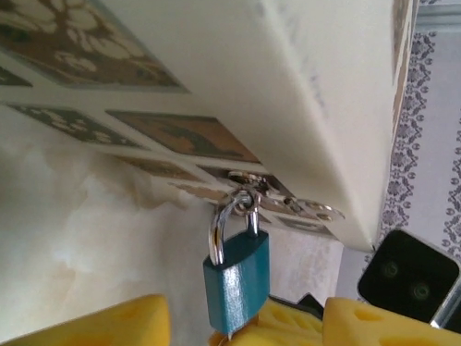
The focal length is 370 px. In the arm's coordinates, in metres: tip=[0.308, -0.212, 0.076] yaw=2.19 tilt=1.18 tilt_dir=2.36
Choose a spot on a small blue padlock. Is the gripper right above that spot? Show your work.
Small blue padlock: pixel (237, 280)
Where the gripper would land: (71, 264)
Gap right in the image ~ 0.014 m
Gap up in the image ~ 0.000 m
Image right, in the arm's axes = (cos(yaw), sin(yaw)) = (cos(2.19), sin(2.19)) = (-0.580, 0.814)
Image up, in the arm's axes = (-sin(yaw), cos(yaw)) = (-0.814, -0.580)
Move = gap right * image right + gap up * image up = 0.014 * (-0.580, 0.814) + 0.000 * (-0.814, -0.580) = (-0.008, 0.011) m
New position = tip + move = (0.308, -0.212) + (-0.008, 0.011) = (0.300, -0.201) m
Length of the move = sqrt((-0.008)**2 + 0.011**2) = 0.014 m
Lined up (within 0.02 m)? 0.014 < 0.02, so yes
